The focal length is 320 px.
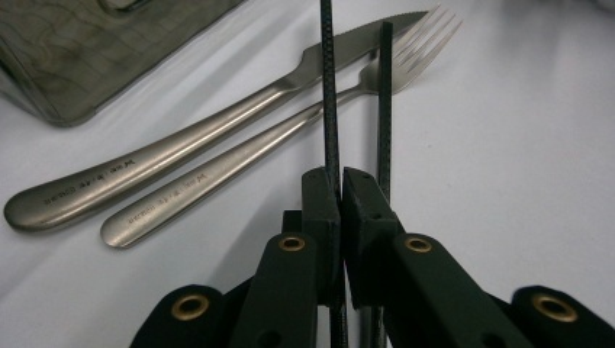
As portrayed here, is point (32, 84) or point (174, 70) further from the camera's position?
point (174, 70)

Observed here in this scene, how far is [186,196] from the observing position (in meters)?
0.12

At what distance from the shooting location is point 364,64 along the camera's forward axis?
17.5cm

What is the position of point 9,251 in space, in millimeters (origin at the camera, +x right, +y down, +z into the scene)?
(-93, 24, 98)

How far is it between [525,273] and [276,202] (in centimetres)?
10.4

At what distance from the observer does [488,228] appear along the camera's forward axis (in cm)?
13.3

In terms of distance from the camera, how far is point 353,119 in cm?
15.3

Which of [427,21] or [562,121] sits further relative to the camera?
[427,21]

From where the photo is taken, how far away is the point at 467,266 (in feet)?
0.40

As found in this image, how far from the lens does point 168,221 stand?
0.362ft

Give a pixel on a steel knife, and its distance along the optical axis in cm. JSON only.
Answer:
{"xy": [218, 123], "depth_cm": 13.2}

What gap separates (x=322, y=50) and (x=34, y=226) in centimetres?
13.5

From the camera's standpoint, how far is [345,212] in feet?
0.29

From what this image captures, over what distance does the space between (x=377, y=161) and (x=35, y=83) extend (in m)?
0.13

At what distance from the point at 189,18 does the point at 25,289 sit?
126 millimetres

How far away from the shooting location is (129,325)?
9.3 centimetres

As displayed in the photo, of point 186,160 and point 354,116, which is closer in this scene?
point 186,160

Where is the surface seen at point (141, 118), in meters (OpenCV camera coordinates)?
(-0.070, -0.024, 0.132)

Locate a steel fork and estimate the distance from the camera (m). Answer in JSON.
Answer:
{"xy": [240, 164], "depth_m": 0.127}

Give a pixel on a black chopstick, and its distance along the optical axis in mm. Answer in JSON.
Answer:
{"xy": [328, 87], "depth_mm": 143}
